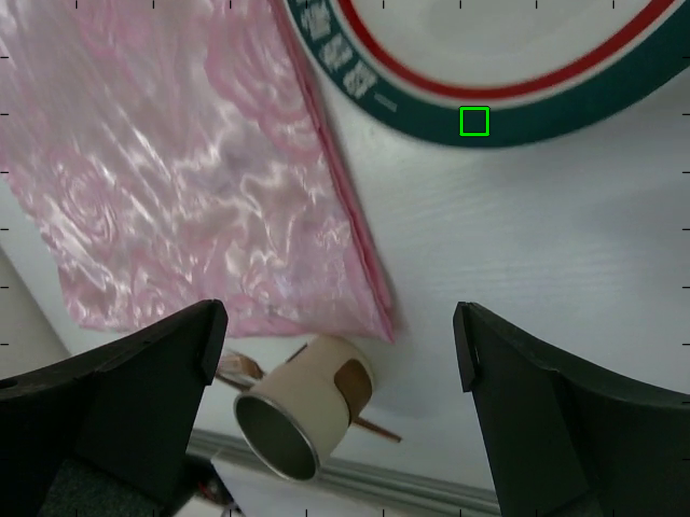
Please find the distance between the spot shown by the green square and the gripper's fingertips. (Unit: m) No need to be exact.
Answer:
0.11 metres
